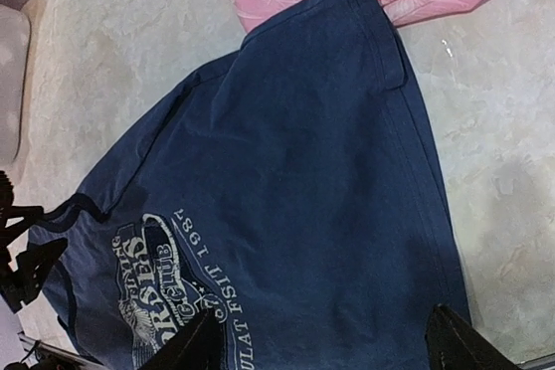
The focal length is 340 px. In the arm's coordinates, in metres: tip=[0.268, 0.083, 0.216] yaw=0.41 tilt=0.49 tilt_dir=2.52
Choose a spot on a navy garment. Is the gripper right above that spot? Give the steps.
Navy garment: at (273, 198)
Where the gripper would land: (384, 207)
Error right in the image: about -0.104 m
Error up in the image: about 0.006 m
Image right, in the arm's axes = (cos(yaw), sin(yaw)) = (cos(0.41), sin(0.41)) = (0.917, 0.399)
Image up, in the arm's axes = (-sin(yaw), cos(yaw)) = (-0.399, 0.917)
Move = error right * image right + error up * image up = -0.104 * (0.917, 0.399) + 0.006 * (-0.399, 0.917) = (-0.098, -0.036) m
New position = tip + move = (0.268, 0.083) + (-0.098, -0.036) = (0.170, 0.047) m
Distance to move = sqrt((-0.098)^2 + (-0.036)^2) = 0.104 m
Lined up (within 0.02 m)? 0.104 >= 0.02, so no
